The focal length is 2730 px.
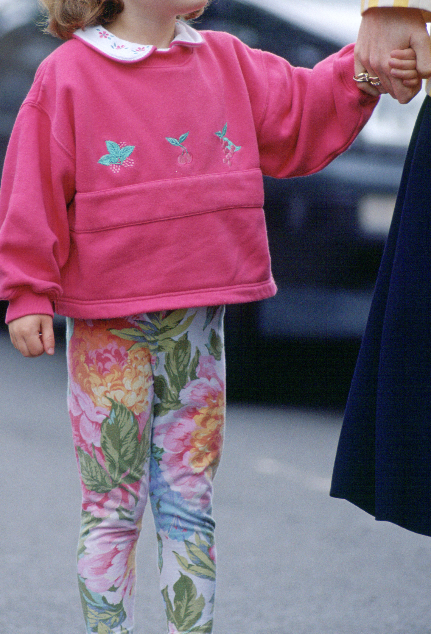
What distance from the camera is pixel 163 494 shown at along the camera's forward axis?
4.70m

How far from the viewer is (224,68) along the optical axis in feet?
15.3

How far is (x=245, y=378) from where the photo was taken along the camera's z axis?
10.3m

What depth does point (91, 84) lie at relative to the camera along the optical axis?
447 centimetres

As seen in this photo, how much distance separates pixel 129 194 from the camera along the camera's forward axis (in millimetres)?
4457

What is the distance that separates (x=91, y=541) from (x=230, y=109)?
769 millimetres

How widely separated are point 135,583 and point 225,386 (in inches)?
16.5

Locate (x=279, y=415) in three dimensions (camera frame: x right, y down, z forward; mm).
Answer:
(219, 341, 9432)

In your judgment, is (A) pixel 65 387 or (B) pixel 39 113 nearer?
(B) pixel 39 113

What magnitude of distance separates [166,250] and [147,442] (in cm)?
36

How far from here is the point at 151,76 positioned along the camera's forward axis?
14.8ft

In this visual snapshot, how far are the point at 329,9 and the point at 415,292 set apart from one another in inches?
190

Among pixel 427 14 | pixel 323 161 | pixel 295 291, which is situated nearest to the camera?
pixel 427 14

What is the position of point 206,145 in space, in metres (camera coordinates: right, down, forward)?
(-0.01, -0.28, 4.51)

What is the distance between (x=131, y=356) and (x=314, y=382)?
607cm

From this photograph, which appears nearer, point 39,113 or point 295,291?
point 39,113

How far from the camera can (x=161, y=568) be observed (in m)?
4.71

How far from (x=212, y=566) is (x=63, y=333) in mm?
7132

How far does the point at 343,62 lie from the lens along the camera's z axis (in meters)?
4.66

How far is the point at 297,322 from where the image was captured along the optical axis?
349 inches

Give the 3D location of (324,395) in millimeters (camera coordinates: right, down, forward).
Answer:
(407, 291, 10183)

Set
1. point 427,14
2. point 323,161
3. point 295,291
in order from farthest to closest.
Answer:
point 295,291, point 323,161, point 427,14

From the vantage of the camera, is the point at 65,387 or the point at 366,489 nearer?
the point at 366,489
